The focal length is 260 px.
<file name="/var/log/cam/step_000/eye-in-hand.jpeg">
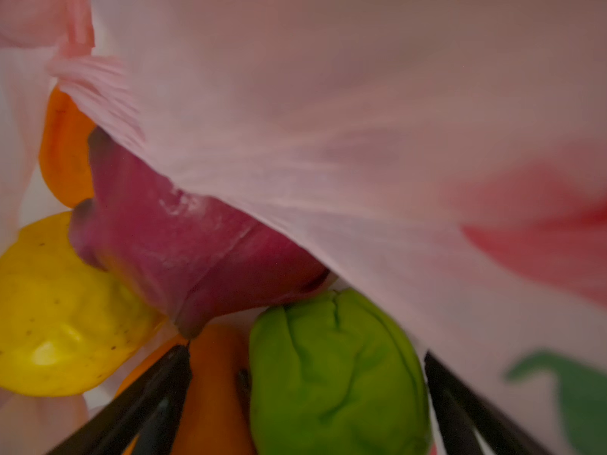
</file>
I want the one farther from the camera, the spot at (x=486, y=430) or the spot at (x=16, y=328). spot at (x=16, y=328)
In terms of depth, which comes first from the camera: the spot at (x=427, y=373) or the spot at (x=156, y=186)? spot at (x=156, y=186)
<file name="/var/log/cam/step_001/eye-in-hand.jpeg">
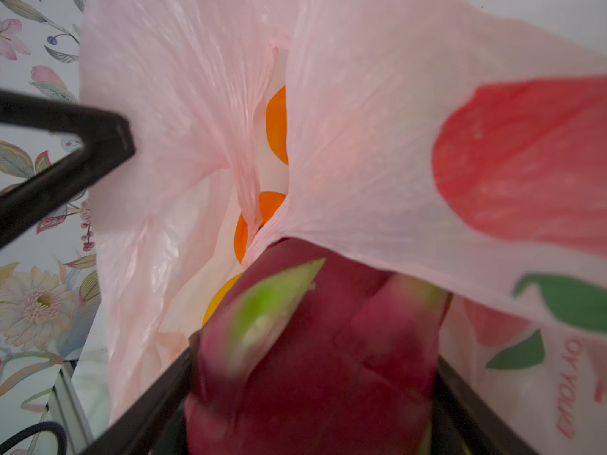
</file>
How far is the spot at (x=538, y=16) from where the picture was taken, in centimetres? 17.6
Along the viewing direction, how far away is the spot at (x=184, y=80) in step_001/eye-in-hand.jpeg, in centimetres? 10.0
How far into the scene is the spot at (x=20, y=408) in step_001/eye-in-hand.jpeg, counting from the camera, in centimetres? 47.9
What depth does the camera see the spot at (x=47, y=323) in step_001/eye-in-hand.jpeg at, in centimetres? 48.9
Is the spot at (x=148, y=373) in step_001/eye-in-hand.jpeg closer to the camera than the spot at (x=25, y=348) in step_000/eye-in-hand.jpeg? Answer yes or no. no
